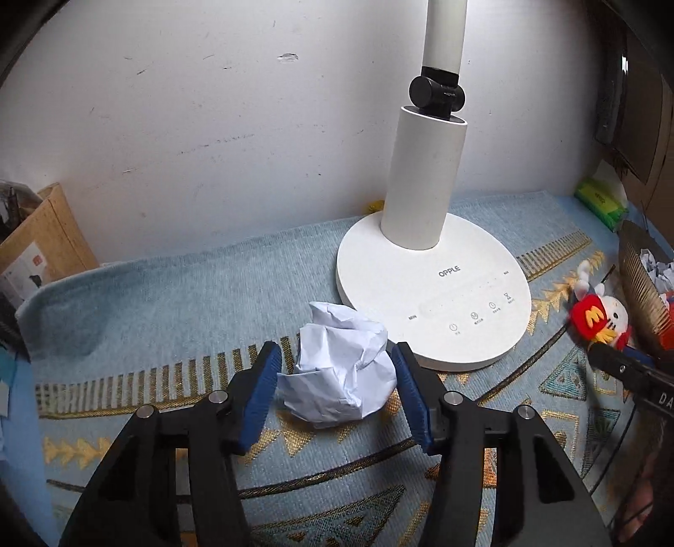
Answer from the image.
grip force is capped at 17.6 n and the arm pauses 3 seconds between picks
Between the spot at pixel <149, 180> and the spot at pixel <532, 191>, which is nearer the lens?
Answer:
spot at pixel <149, 180>
From the camera, how far is the spot at pixel <479, 409> in m?
Answer:
0.066
Quick sanity check: the patterned blue-and-gold cloth at <169, 303> more than 0.08 m out from the camera?
Answer:
Yes
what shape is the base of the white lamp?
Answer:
it's a flat, round disc.
The spot at pixel <514, 93> is further than the spot at pixel <365, 308> by how much in m?
Answer:
0.030
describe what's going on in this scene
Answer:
a gripper with two dark fingers and blue pads is positioned around a crumpled piece of white paper on a patterned blue cloth. a white lamp stands just behind it against a pale, scuffed wall. there's a small toy with a red and yellow part off to the right, and a wooden box on the left.
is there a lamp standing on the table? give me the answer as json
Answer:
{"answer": "yes"}
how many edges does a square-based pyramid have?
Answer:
a square-based pyramid has eight edges.
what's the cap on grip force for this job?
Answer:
17.6 n
